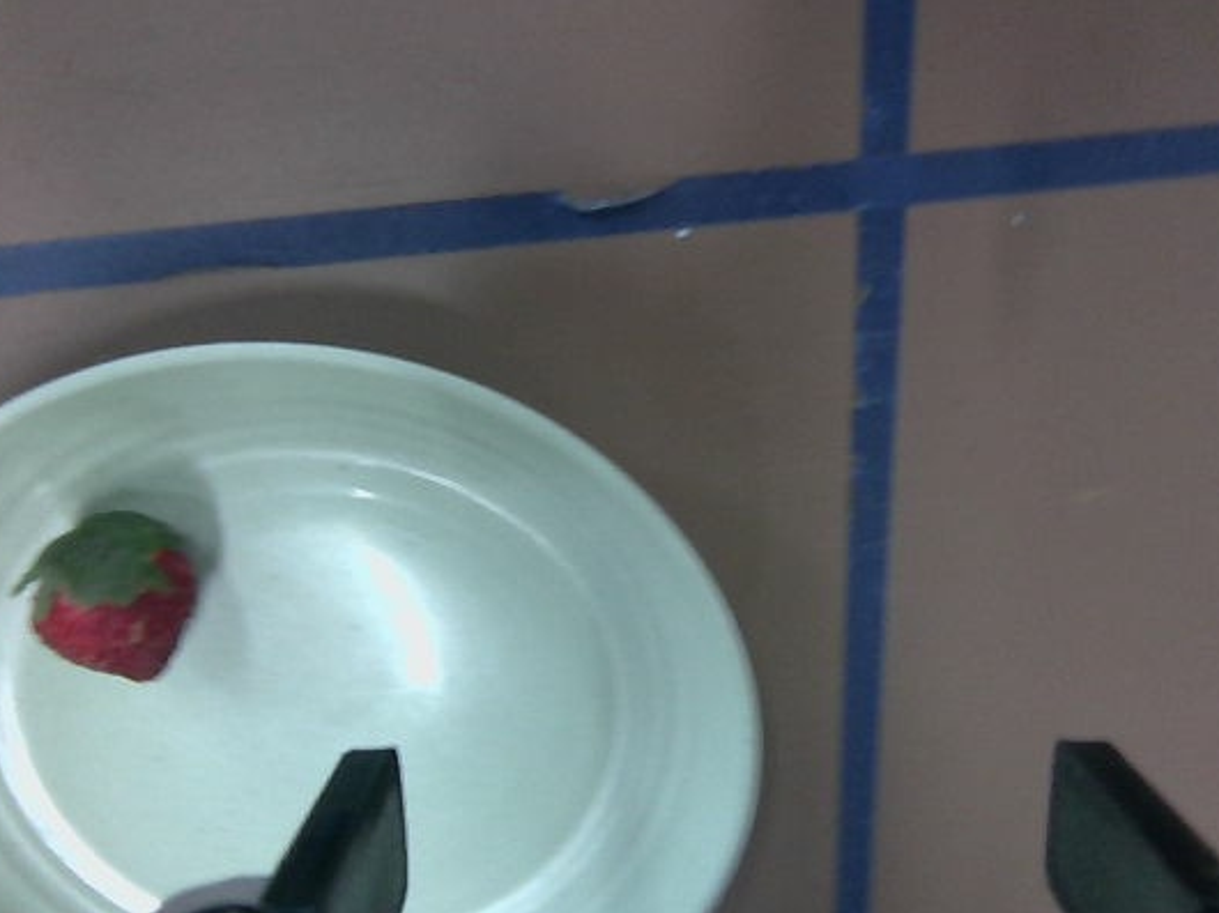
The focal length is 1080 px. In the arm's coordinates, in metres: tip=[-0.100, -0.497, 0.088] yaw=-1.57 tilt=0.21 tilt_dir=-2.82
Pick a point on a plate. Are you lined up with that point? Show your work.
Plate: at (440, 585)
Going straight down, the gripper lands at: (686, 568)
Error right in the picture ≈ -0.053 m
Error up in the picture ≈ -0.009 m
Picture right, in the arm's axes = (cos(yaw), sin(yaw)) = (cos(-1.57), sin(-1.57)) = (0.001, -1.000)
Picture up, in the arm's axes = (-sin(yaw), cos(yaw)) = (1.000, 0.001)
Move = error right · picture right + error up · picture up = -0.053 · (0.001, -1.000) + (-0.009) · (1.000, 0.001) = (-0.009, 0.053) m
New position = tip + move = (-0.100, -0.497) + (-0.009, 0.053) = (-0.109, -0.444) m
Length of the move = √((-0.009)² + 0.053²) = 0.054 m
Lined up (within 0.02 m)? 0.054 ≥ 0.02, so no
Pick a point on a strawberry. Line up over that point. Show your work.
Strawberry: at (118, 585)
Going straight down, the gripper lands at: (686, 568)
Error right in the picture ≈ -0.111 m
Error up in the picture ≈ 0.005 m
Picture right, in the arm's axes = (cos(yaw), sin(yaw)) = (cos(-1.57), sin(-1.57)) = (0.001, -1.000)
Picture up, in the arm's axes = (-sin(yaw), cos(yaw)) = (1.000, 0.001)
Move = error right · picture right + error up · picture up = -0.111 · (0.001, -1.000) + 0.005 · (1.000, 0.001) = (0.005, 0.111) m
New position = tip + move = (-0.100, -0.497) + (0.005, 0.111) = (-0.095, -0.386) m
Length of the move = √(0.005² + 0.111²) = 0.111 m
Lined up before moving (within 0.02 m)? 0.111 ≥ 0.02, so no
